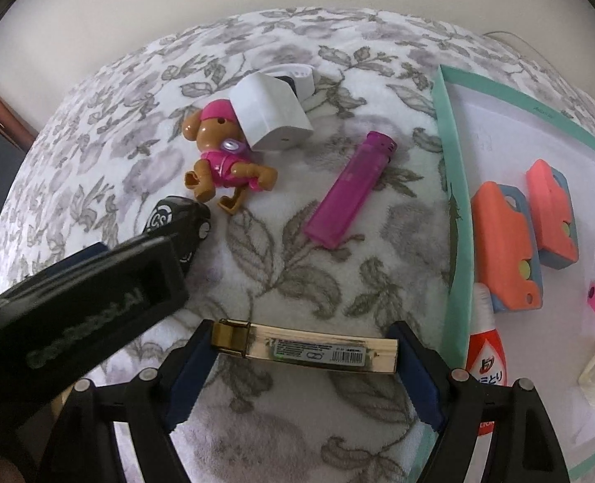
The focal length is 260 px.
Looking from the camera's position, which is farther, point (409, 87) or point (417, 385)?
point (409, 87)

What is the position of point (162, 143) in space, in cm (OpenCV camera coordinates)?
(-11.8, -8.7, 19.0)

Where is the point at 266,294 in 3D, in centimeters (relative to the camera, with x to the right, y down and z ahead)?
(-1.6, 2.8, 13.1)

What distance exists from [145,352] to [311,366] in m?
0.109

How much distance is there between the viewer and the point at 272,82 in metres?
0.131

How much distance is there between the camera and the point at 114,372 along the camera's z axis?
0.126m

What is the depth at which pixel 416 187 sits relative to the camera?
0.139 meters

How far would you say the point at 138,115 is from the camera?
8.68 inches

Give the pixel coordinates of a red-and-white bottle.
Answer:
[485,355]

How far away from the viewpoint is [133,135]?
20.6 cm

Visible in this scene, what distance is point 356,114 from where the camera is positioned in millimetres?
165

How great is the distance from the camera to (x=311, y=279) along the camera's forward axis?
0.130m

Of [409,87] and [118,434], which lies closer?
[118,434]

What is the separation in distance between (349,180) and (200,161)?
0.286 ft

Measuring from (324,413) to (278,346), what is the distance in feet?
0.156

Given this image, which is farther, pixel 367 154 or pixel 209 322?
pixel 367 154

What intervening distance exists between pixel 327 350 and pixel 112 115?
0.366 meters

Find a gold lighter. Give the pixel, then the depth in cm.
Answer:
(305,347), 9.7 cm

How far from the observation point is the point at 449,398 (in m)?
0.059
